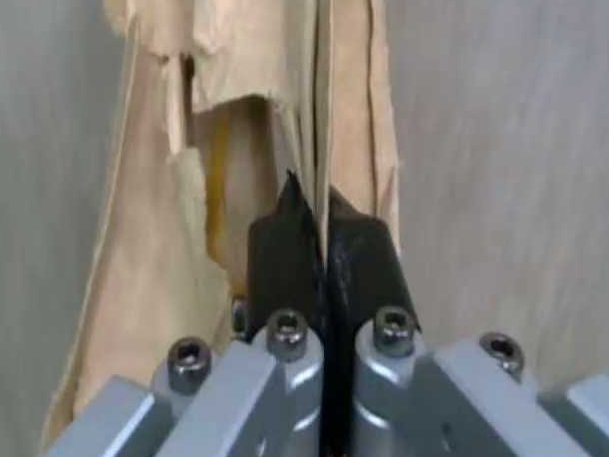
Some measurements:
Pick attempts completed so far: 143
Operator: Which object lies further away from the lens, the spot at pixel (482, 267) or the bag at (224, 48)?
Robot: Between the spot at pixel (482, 267) and the bag at (224, 48), the one lying at greater depth is the spot at pixel (482, 267).
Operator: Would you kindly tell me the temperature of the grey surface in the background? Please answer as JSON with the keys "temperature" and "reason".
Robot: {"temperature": null, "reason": "I can't tell the temperature of the surface from a photo"}
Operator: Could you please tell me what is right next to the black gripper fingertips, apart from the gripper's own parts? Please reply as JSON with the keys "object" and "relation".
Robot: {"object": "torn, folded brown paper item", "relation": "next to the black fingertips"}
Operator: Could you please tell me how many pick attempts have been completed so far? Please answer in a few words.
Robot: 143 pick attempts
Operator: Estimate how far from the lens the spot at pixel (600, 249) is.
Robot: The range from the camera to the spot at pixel (600, 249) is 27.2 centimetres.
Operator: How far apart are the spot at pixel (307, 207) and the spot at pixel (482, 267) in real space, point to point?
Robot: The vector from the spot at pixel (307, 207) to the spot at pixel (482, 267) has a length of 15.2 centimetres.
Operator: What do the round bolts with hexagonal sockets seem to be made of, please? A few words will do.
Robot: Shiny metal
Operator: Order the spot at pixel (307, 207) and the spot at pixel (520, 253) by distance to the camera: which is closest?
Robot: Of the spot at pixel (307, 207) and the spot at pixel (520, 253), nearest the camera position is the spot at pixel (307, 207).
